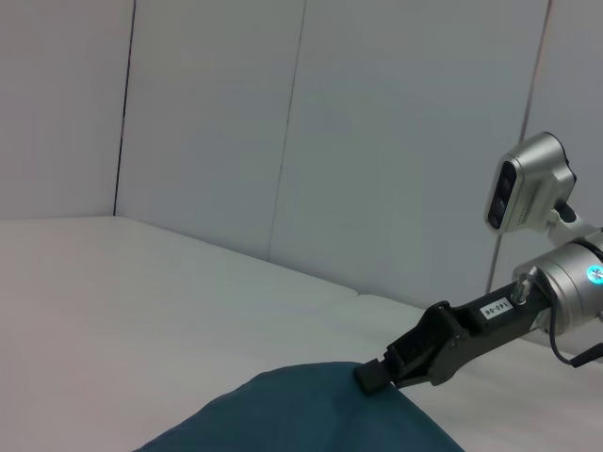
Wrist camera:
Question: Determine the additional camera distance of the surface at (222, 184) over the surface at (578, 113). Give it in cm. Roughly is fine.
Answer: 32 centimeters

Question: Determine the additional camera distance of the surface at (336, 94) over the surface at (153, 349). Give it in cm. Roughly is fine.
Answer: 39 centimeters

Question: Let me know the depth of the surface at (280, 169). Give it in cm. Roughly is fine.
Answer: 103 centimeters

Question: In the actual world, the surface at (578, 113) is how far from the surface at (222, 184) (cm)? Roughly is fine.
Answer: 61 centimeters

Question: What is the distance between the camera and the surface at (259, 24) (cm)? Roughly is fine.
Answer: 103 centimeters

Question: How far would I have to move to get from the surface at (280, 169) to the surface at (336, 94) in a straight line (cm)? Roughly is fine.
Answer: 17 centimeters

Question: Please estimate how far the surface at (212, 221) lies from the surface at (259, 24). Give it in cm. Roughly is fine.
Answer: 38 centimeters

